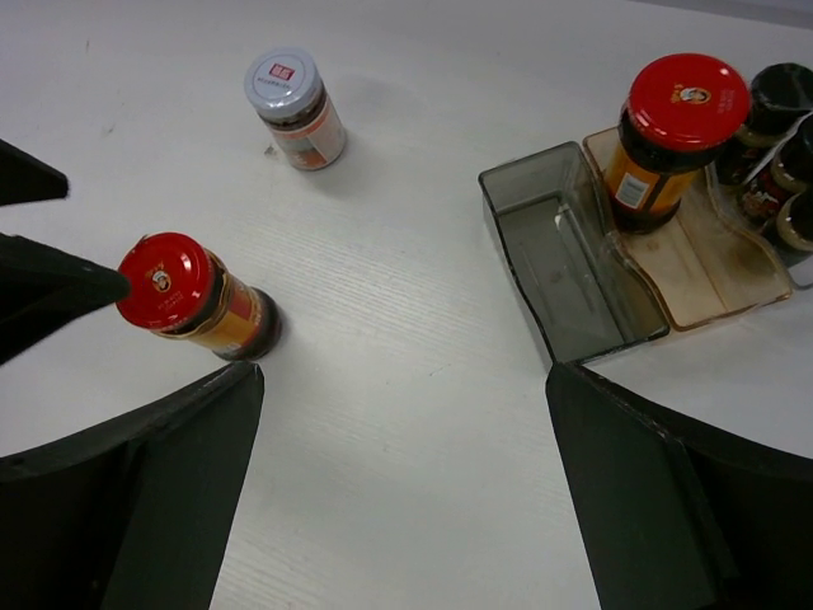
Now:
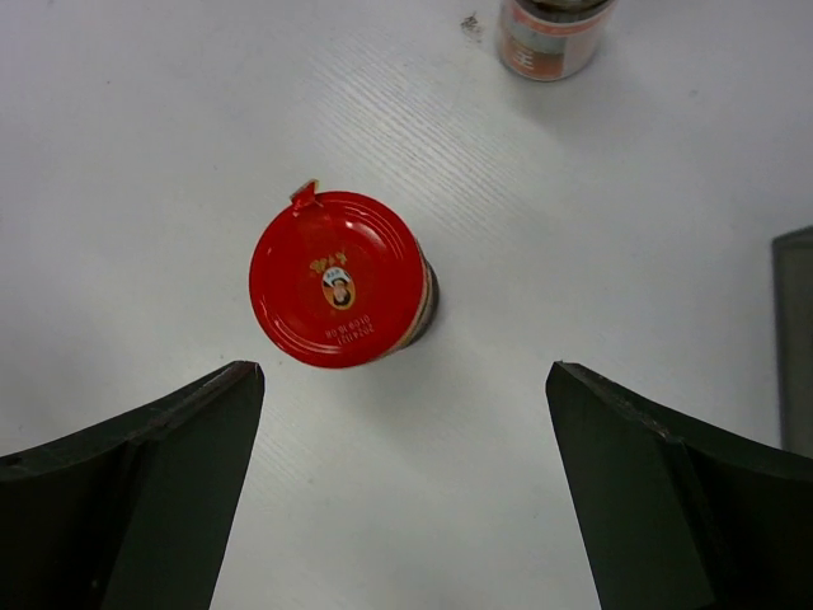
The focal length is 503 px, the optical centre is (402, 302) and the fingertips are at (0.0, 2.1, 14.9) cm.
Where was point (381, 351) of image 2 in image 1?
[190, 308]
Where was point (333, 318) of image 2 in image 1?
[160, 297]
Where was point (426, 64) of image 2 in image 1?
[247, 180]
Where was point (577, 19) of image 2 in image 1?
[304, 125]
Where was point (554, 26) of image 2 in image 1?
[295, 132]
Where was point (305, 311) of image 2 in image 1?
[145, 300]
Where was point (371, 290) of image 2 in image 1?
[179, 277]
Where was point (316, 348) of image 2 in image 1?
[154, 317]
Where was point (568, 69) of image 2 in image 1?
[328, 156]
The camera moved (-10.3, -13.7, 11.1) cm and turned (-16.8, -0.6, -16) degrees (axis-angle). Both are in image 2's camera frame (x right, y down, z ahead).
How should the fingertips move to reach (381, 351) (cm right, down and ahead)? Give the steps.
Same point in image 1: (190, 308)
Lens distortion: small
With the camera's turn undone = (190, 308) rotated by (16.8, 0.6, 16) degrees = (212, 96)
Parallax in y = 96 − 351 = -255 px
Pixels from centre = 96 − 302 = -206 px
Depth = (focal length × move down − pixels from centre × move ahead) ÷ parallax = (503 × (-13.7) − (-206) × 11.1) ÷ (-255) = (-6891.1 − (-2286.6)) ÷ (-255) = -4604.5 ÷ (-255) = 18.1 cm
Right of the camera = (x − centre x) × depth ÷ focal length = (381 − 402) × 18.1 ÷ 503 = -0.8 cm
Down from the camera = (y − centre y) × depth ÷ focal length = (351 − 302) × 18.1 ÷ 503 = 1.8 cm
Offset = (right, down, depth) − fingertips = (-0.8, 1.8, 18.1) − (0.0, 2.1, 14.9) = (-0.8, -0.3, 3.2) cm
If I closed now, would that point be between the fingertips? no
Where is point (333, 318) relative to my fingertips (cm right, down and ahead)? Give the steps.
Same point in image 1: (160, 297)
Lens distortion: small
With the camera's turn undone = (160, 297) rotated by (16.8, 0.6, 16) degrees = (183, 75)
Parallax in y = 75 − 318 = -243 px
Pixels from centre = 75 − 302 = -227 px
Depth = (focal length × move down − pixels from centre × move ahead) ÷ parallax = (503 × (-13.7) − (-227) × 11.1) ÷ (-243) = (-6891.1 − (-2519.7)) ÷ (-243) = -4371.4 ÷ (-243) = 18.0 cm
Right of the camera = (x − centre x) × depth ÷ focal length = (333 − 402) × 18.0 ÷ 503 = -2.5 cm
Down from the camera = (y − centre y) × depth ÷ focal length = (318 − 302) × 18.0 ÷ 503 = 0.6 cm
Offset = (right, down, depth) − fingertips = (-2.5, 0.6, 18.0) − (0.0, 2.1, 14.9) = (-2.5, -1.5, 3.1) cm
If I closed now, would that point be between the fingertips? no
